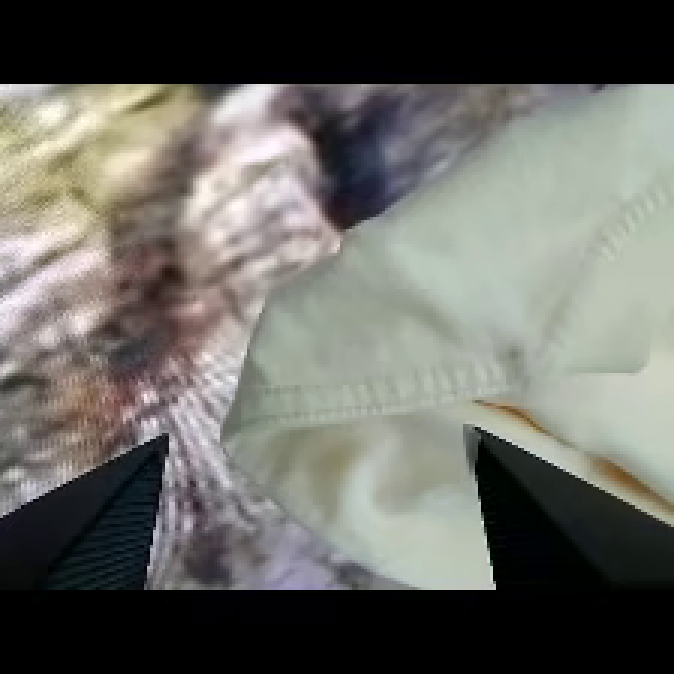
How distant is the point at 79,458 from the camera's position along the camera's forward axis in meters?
0.21

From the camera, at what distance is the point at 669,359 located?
0.26 meters

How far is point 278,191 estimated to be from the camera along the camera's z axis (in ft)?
0.65
